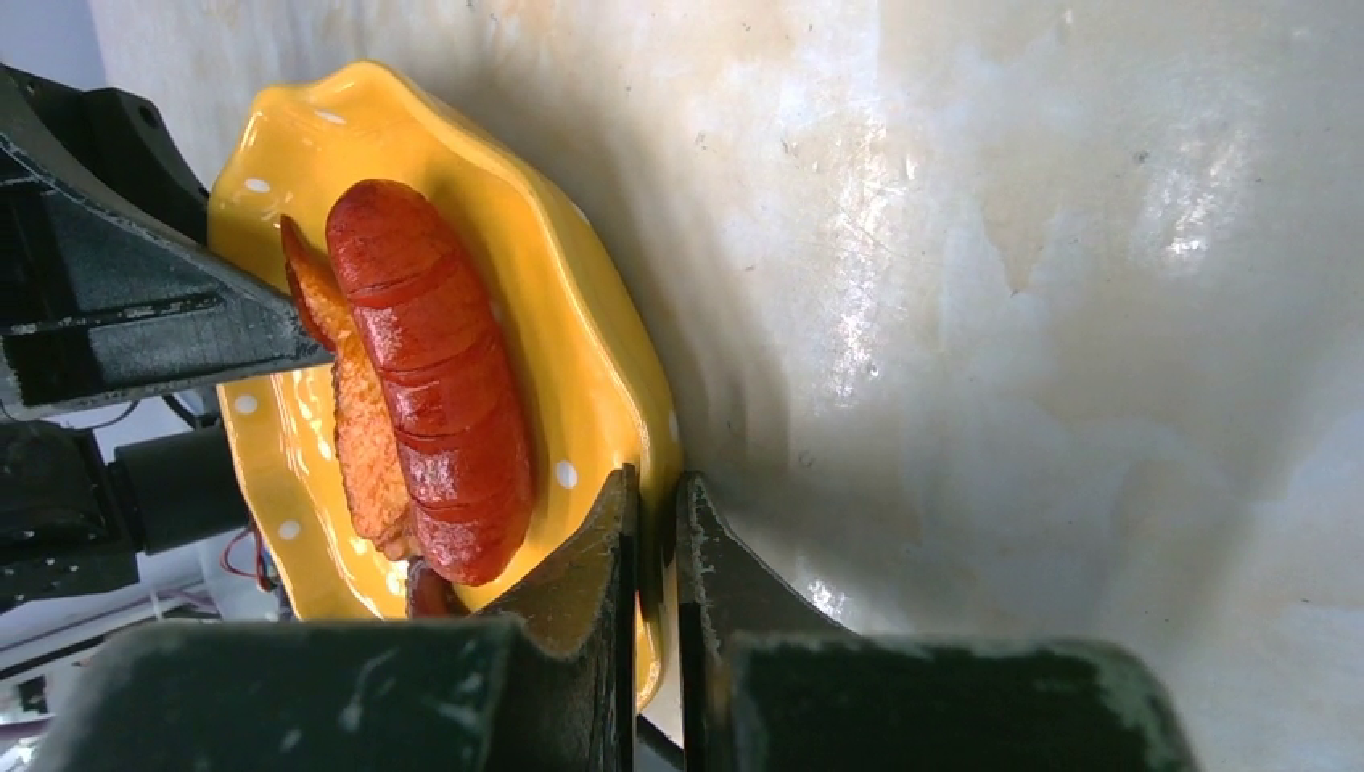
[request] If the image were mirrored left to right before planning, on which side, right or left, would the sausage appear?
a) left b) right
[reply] b)
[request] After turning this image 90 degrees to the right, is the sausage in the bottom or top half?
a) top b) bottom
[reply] a)
